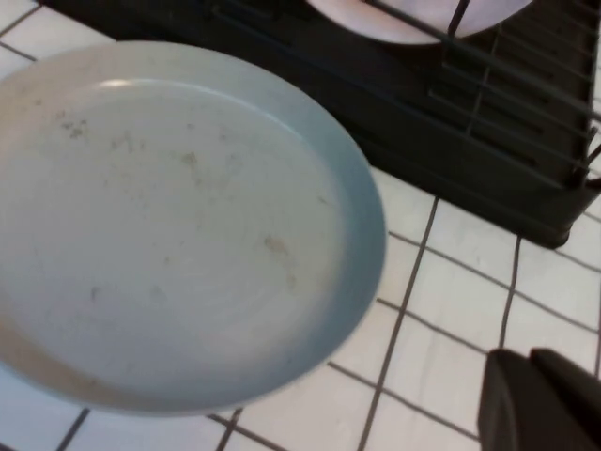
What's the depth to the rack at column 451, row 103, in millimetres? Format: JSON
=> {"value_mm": 285}
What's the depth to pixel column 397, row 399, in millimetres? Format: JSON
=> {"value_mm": 208}
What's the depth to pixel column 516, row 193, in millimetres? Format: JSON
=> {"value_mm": 267}
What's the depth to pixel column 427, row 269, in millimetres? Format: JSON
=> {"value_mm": 243}
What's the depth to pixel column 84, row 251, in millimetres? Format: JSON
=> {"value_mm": 208}
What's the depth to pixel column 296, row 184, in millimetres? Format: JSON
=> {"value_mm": 249}
